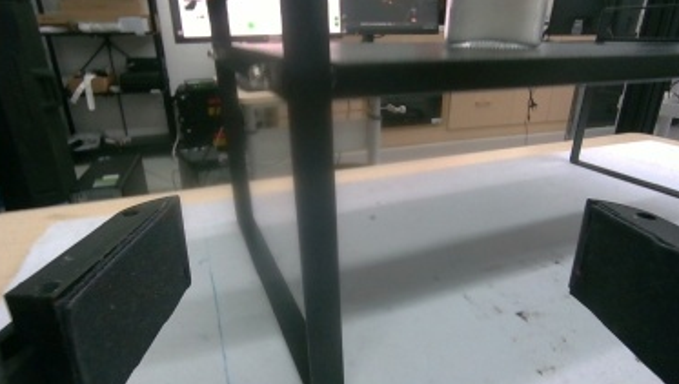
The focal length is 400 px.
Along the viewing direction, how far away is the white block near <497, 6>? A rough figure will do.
24 cm.

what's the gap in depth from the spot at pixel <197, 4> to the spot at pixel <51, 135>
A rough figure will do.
59 cm.

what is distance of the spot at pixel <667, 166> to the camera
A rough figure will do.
49 cm.

